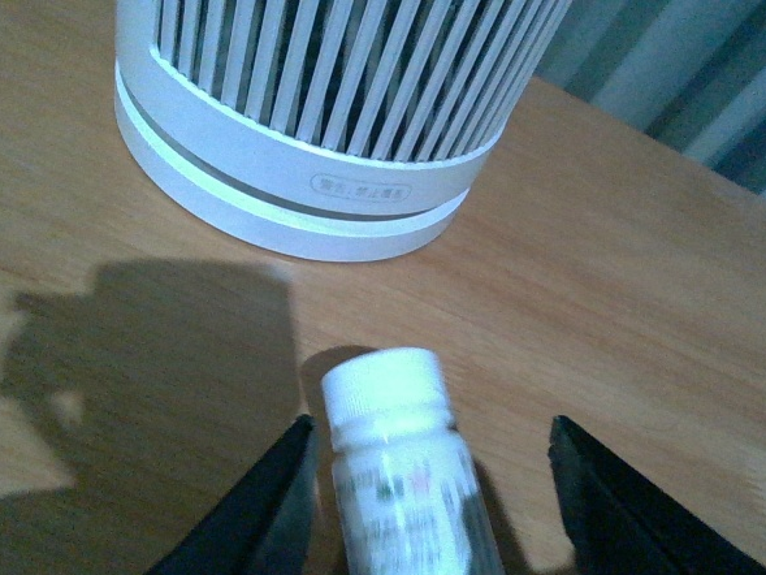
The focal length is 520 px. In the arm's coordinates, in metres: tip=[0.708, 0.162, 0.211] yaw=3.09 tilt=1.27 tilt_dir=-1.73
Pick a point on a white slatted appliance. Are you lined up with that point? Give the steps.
White slatted appliance: pixel (336, 117)
Spot straight below the gripper: (398, 470)
Offset right in the picture ≈ -0.028 m
Offset up in the picture ≈ 0.095 m
Picture right, in the arm's axes = (cos(yaw), sin(yaw)) = (cos(3.09), sin(3.09)) = (-0.999, 0.052)
Picture up, in the arm's axes = (-sin(yaw), cos(yaw)) = (-0.052, -0.999)
Move = offset right · picture right + offset up · picture up = -0.028 · (-0.999, 0.052) + 0.095 · (-0.052, -0.999) = (0.023, -0.096) m
Goal = tip + move = (0.708, 0.162) + (0.023, -0.096) = (0.731, 0.066) m
Distance to move = √(0.023² + (-0.096)²) = 0.099 m
Lined up (within 0.02 m)? 0.099 ≥ 0.02, so no
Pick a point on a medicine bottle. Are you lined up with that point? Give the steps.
Medicine bottle: pixel (407, 508)
Spot straight below the gripper: (398, 470)
Offset right in the picture ≈ 0.002 m
Offset up in the picture ≈ -0.008 m
Picture right, in the arm's axes = (cos(yaw), sin(yaw)) = (cos(3.09), sin(3.09)) = (-0.999, 0.052)
Picture up, in the arm's axes = (-sin(yaw), cos(yaw)) = (-0.052, -0.999)
Move = offset right · picture right + offset up · picture up = 0.002 · (-0.999, 0.052) + (-0.008) · (-0.052, -0.999) = (-0.002, 0.008) m
Goal = tip + move = (0.708, 0.162) + (-0.002, 0.008) = (0.706, 0.170) m
Distance to move = √((-0.002)² + 0.008²) = 0.008 m
Lined up (within 0.02 m)? 0.008 < 0.02, so yes
